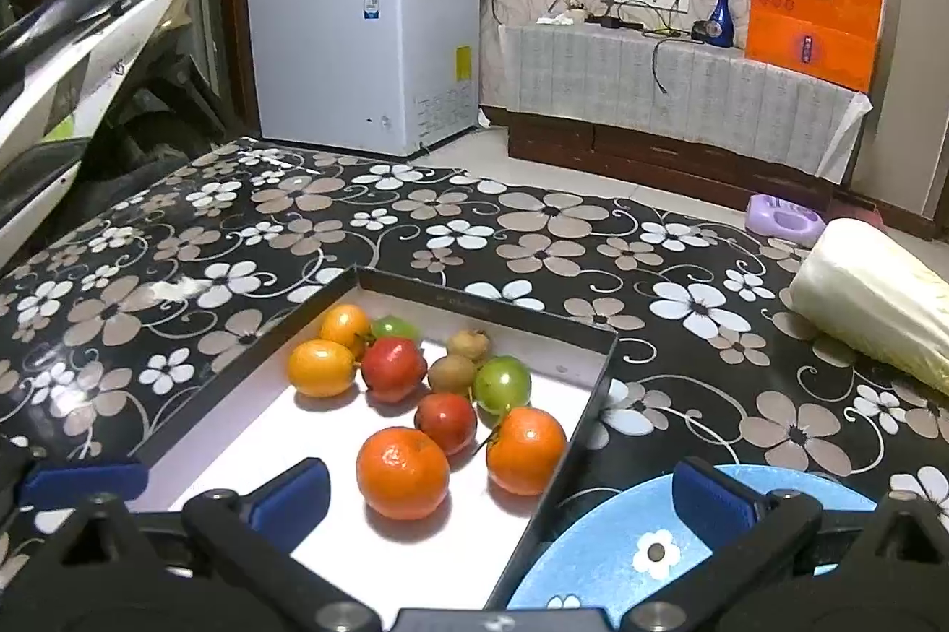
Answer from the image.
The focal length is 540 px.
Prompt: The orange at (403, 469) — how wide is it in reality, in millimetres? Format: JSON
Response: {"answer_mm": 40}

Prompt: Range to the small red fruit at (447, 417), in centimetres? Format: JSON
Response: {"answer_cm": 24.9}

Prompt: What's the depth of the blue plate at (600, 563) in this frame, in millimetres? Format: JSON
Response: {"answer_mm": 199}

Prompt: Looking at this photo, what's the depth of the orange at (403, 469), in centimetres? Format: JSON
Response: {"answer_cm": 21.4}

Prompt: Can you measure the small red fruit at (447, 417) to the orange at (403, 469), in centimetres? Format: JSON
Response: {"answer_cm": 4.2}

